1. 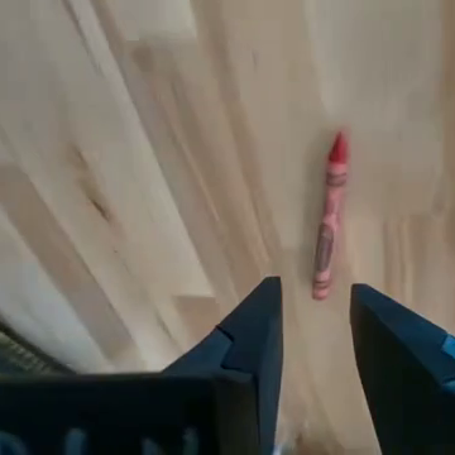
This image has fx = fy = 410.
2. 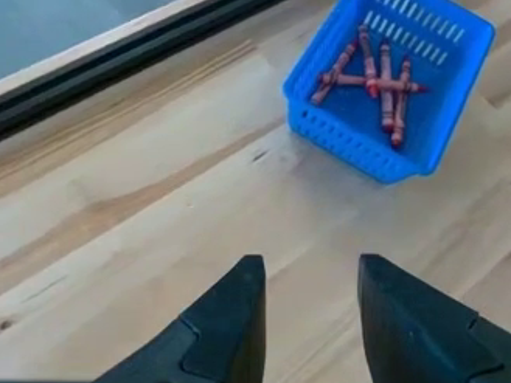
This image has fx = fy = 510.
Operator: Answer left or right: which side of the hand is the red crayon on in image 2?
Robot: Right.
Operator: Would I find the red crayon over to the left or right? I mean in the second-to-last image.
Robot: Right.
